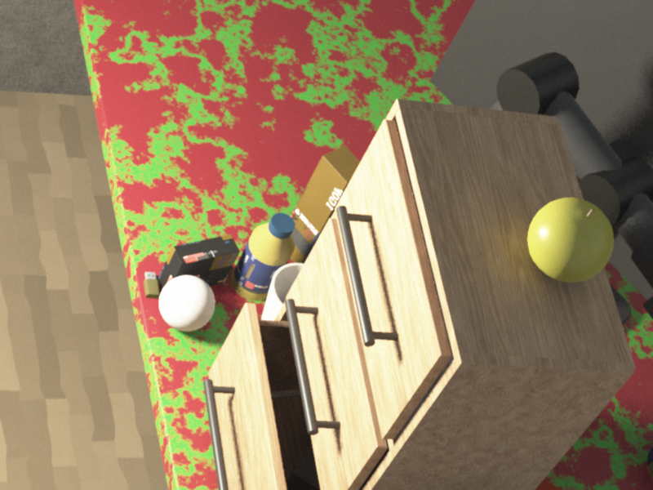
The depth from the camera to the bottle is 2.16 meters.
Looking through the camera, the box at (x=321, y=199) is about 2.19 meters away.
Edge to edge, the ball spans 0.06 meters.
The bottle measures 0.05 meters across.
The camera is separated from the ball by 2.11 meters.
